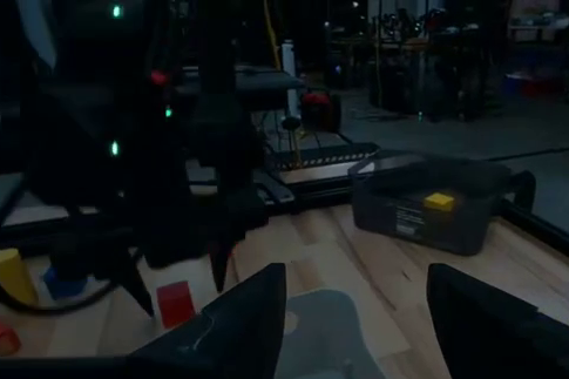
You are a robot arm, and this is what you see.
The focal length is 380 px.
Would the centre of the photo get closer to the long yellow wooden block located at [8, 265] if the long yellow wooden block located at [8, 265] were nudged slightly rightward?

yes

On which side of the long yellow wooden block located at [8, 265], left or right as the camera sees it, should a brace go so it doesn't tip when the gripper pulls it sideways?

right

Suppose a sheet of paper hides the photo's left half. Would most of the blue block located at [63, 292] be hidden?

yes

